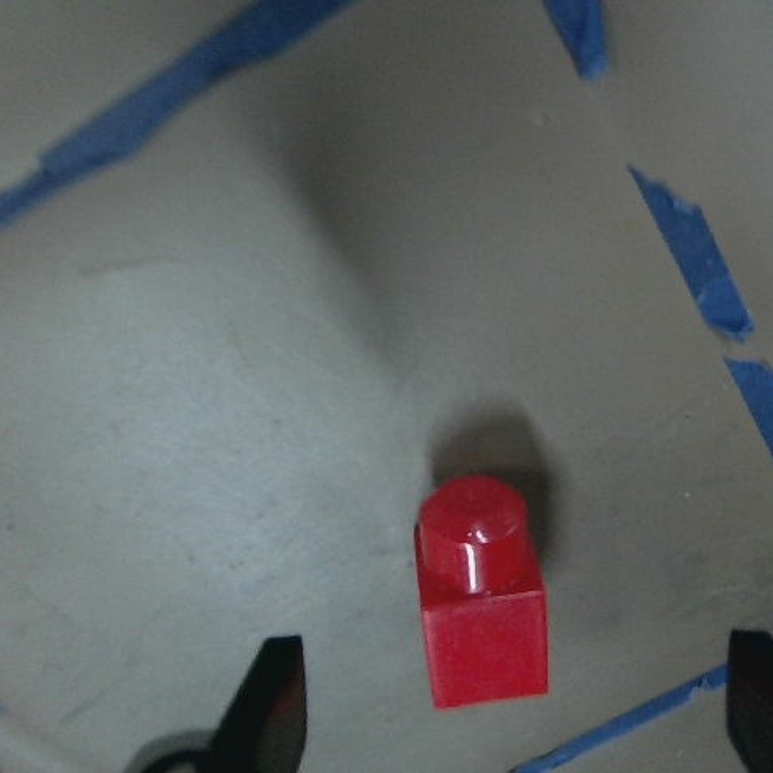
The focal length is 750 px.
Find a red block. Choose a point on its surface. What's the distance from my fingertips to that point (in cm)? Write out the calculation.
Where the fingertips would meet: pixel (512, 656), depth ~ 16.0 cm
Red block: pixel (482, 617), depth ~ 18.5 cm
Ahead = object depth - fingertip depth = 18.5 - 16.0 = 2.5 cm
Right of the fingertips ~ -0.6 cm
Down from the fingertips ~ -0.1 cm
Distance = sqrt(ahead**2 + right**2 + down**2) = sqrt(2.5**2 + (-0.6)**2 + (-0.1)**2) = 2.6 cm
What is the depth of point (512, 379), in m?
0.188
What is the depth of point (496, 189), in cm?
16.4
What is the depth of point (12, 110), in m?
0.145
